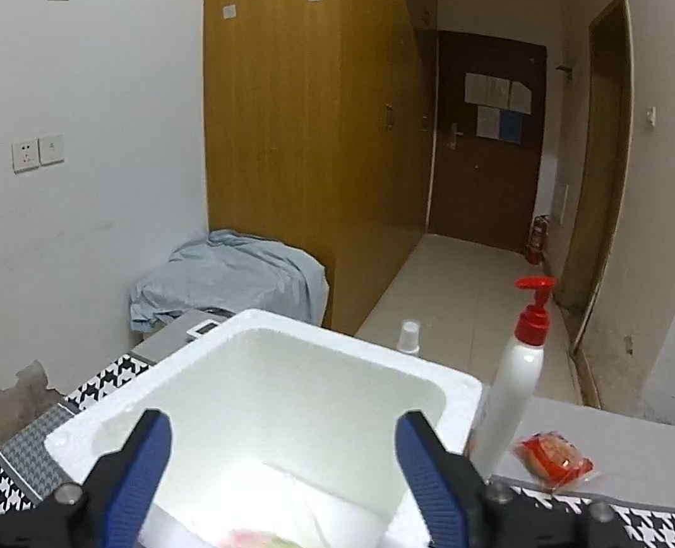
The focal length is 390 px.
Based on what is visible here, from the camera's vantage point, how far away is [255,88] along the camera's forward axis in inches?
52.72

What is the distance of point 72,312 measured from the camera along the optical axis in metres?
1.017

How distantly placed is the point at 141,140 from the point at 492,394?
1320 millimetres

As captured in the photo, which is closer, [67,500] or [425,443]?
[67,500]

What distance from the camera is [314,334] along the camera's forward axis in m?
0.254

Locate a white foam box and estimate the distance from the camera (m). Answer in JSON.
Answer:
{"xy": [333, 384], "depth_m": 0.247}

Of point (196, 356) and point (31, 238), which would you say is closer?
point (196, 356)

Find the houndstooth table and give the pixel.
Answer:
[42, 453]

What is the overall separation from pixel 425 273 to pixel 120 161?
7.412ft

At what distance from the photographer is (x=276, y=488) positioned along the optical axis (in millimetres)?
287

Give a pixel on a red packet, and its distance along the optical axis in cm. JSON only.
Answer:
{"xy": [557, 459], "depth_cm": 31.8}

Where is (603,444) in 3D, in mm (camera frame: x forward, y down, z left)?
(360, 192, -339)

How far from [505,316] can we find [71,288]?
2345 millimetres

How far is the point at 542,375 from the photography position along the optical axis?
1.751 m

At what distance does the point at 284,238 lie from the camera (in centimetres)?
152.9

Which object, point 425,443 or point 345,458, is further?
point 345,458

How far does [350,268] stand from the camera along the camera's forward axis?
1.692m

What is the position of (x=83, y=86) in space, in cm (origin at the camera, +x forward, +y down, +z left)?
(88.6, -60.2, 73.5)

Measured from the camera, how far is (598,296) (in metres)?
1.738

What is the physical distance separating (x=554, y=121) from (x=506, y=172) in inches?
28.87
